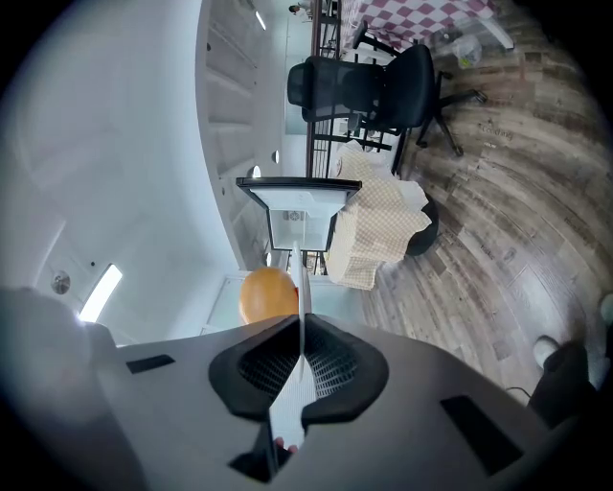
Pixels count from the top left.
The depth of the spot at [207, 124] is 4.0 feet.
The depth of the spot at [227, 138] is 8.4 feet.
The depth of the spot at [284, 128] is 10.6 feet.
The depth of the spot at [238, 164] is 10.5 feet.
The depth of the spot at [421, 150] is 3.0 feet.
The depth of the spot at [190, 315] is 5.9 feet.
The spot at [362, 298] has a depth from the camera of 7.1 feet.
